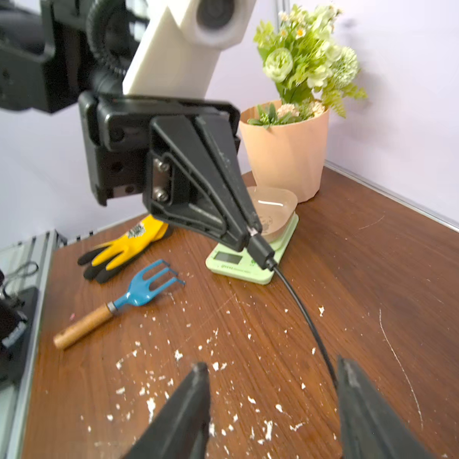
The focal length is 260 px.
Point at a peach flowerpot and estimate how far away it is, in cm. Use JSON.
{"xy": [287, 150], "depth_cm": 51.4}
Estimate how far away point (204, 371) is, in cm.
8.9
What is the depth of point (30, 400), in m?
0.348
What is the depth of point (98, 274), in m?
0.498
